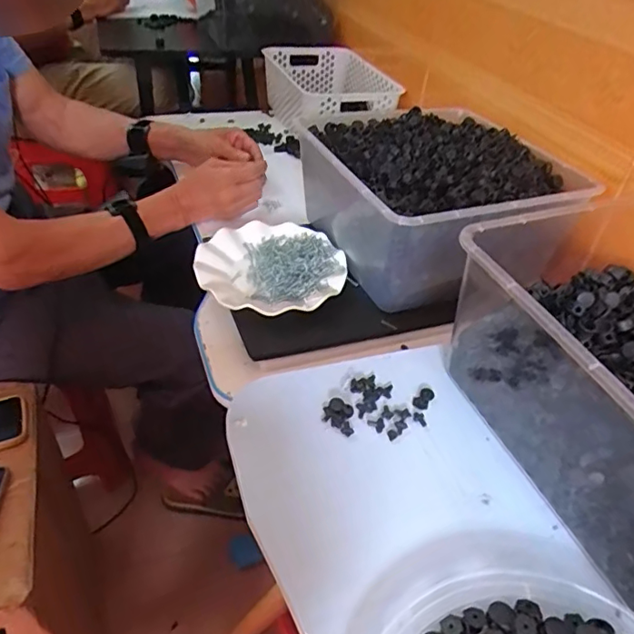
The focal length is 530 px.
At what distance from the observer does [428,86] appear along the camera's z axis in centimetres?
95.4

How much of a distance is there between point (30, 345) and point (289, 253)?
0.408 m

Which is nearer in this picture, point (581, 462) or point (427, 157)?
point (581, 462)

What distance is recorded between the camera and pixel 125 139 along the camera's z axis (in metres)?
0.959

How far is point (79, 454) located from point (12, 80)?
67.5cm

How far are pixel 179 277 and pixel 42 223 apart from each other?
563mm

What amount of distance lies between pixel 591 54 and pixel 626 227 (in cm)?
20.8

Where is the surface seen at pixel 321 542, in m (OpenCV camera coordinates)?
(0.004, 0.160, 0.379)

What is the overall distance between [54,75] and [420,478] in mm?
1316

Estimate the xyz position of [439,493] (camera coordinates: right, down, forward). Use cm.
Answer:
(9.4, 13.5, 40.9)

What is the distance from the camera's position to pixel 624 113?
598 mm

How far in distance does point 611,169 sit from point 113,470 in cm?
101.3

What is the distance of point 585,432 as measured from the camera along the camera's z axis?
410 millimetres

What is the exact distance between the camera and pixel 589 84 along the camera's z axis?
63.8 centimetres

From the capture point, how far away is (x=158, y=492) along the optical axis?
3.627 feet

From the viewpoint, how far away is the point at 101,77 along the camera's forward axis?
1330mm

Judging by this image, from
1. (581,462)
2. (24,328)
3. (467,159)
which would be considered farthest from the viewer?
(24,328)

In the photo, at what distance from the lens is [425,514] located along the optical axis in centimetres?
39.6

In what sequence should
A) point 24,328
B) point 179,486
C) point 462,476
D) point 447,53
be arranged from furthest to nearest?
1. point 179,486
2. point 447,53
3. point 24,328
4. point 462,476

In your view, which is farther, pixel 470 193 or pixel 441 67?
pixel 441 67

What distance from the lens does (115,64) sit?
1.267 meters

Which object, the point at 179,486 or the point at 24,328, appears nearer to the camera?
the point at 24,328

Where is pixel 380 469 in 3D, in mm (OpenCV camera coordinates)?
(50, 120, 419)
